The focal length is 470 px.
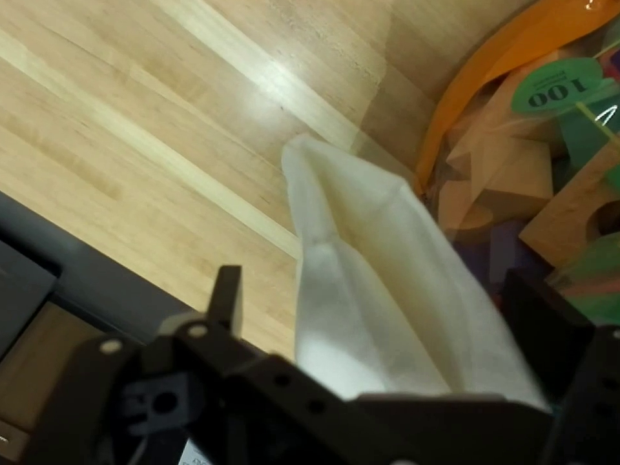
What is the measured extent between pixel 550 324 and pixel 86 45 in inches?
14.70

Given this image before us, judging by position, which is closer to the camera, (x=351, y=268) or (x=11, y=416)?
(x=351, y=268)

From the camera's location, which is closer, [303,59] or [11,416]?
[303,59]

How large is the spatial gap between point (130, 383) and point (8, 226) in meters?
2.586

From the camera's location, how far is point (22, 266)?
7.391ft

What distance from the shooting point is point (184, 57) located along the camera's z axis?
354 millimetres

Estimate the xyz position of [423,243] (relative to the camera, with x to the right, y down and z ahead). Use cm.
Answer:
(3.2, 0.3, 13.5)

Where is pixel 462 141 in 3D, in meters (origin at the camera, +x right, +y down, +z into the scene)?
(0.095, -0.057, 0.301)

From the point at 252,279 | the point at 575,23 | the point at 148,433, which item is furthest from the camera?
the point at 252,279

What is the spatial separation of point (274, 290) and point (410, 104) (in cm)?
26.5

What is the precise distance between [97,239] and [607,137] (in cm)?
48.9

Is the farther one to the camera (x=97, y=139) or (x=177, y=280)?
(x=177, y=280)

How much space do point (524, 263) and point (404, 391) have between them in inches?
7.10

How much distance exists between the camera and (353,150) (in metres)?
0.381

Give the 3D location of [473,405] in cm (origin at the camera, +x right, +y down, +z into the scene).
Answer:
(3.2, 3.4, 9.5)

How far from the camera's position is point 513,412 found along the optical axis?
0.093 metres

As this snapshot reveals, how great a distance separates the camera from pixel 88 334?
249.2 centimetres

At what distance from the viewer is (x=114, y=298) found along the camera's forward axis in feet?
8.167

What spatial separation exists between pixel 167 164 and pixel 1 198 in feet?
7.011

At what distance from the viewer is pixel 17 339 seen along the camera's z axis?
2.207 m

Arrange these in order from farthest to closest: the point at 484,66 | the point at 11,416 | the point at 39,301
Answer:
1. the point at 39,301
2. the point at 11,416
3. the point at 484,66

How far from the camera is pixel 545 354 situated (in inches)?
5.42

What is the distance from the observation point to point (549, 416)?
0.092 metres
